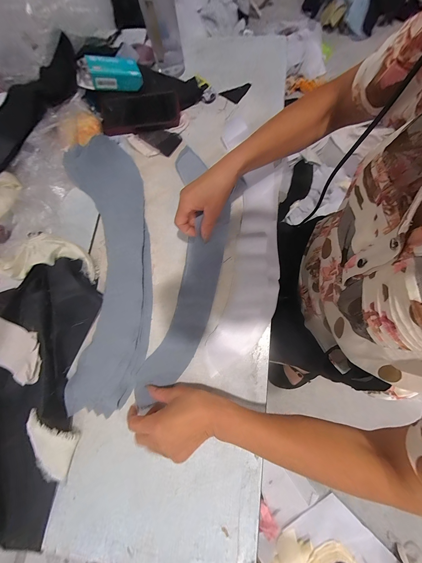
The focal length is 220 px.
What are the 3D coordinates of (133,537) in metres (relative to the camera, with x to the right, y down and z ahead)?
(-0.107, 0.355, 0.302)

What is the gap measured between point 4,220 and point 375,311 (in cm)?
61.1

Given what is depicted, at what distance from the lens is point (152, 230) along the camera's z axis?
0.410m

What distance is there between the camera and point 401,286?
0.187m

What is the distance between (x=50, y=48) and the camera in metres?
0.397

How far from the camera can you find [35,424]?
309 millimetres

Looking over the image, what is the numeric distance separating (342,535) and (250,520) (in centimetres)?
59.3

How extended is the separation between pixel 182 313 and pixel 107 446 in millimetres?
229

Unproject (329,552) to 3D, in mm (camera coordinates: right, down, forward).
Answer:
(326, 744, 601)

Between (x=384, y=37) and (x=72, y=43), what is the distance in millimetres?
1367

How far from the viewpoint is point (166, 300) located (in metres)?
0.373

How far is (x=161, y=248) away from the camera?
40.2 cm

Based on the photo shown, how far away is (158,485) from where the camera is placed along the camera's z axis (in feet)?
1.031

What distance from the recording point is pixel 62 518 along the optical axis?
1.026 ft

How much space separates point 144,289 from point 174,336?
96 mm

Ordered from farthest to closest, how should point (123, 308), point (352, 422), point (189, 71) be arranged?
point (352, 422) → point (189, 71) → point (123, 308)

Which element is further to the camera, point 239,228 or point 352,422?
point 352,422

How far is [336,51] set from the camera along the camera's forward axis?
1040 mm

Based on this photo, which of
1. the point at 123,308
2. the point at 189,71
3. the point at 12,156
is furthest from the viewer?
the point at 189,71

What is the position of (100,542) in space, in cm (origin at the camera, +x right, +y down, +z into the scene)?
(-15.3, 36.3, 30.4)

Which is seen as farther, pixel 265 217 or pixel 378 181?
pixel 265 217

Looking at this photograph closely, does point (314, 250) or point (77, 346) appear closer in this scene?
point (77, 346)

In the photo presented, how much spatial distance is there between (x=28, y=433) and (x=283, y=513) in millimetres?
740
